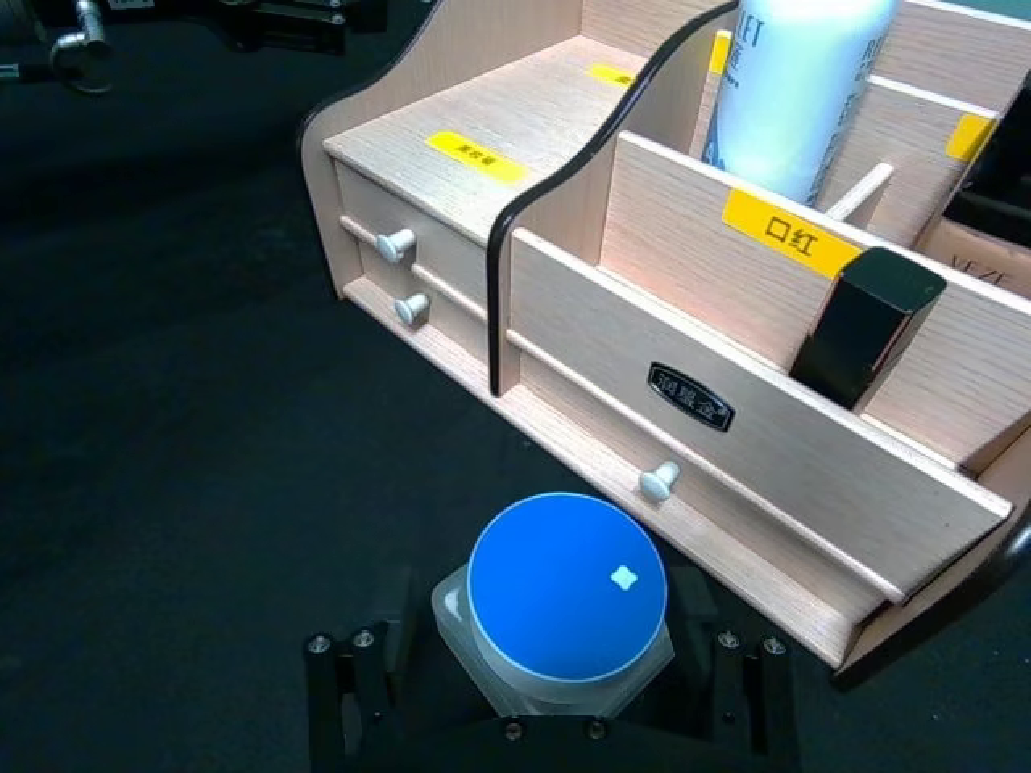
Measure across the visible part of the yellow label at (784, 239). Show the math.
Actual size ~ 1.2 cm
Opposite edges: (779, 252), (796, 217)
Apparent size = sqrt((796 - 779)**2 + (252 - 217)**2) = 39 px
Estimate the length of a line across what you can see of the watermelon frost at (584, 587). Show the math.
Actual size ~ 6.8 cm
Opposite edges: (480, 691), (642, 530)
Apparent size = sqrt((642 - 480)**2 + (691 - 530)**2) = 228 px
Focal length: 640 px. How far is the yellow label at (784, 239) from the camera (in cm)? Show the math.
Distance = focal length * actual size / apparent size = 640 * 1.2 / 39 = 19.7 cm
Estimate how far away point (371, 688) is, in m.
0.127
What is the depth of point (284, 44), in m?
0.291
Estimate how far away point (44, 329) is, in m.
0.310
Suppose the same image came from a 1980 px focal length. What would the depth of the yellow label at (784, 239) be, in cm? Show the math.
Distance = focal length * actual size / apparent size = 1980 * 1.2 / 39 = 60.9 cm
